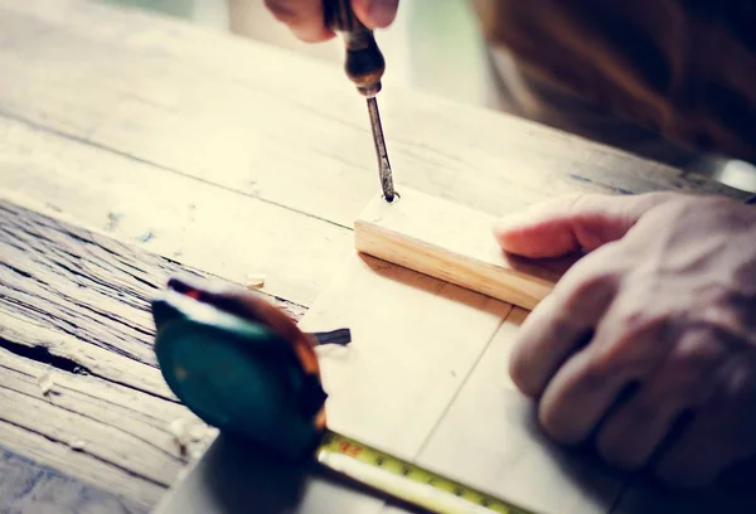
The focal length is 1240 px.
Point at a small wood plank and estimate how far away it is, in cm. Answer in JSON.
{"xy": [450, 247], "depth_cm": 53.3}
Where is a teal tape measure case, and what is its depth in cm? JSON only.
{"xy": [236, 374], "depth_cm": 44.7}
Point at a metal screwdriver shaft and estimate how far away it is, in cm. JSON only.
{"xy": [381, 151], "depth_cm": 53.9}
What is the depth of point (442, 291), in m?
0.539
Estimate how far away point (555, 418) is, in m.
0.470
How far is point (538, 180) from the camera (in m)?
0.594
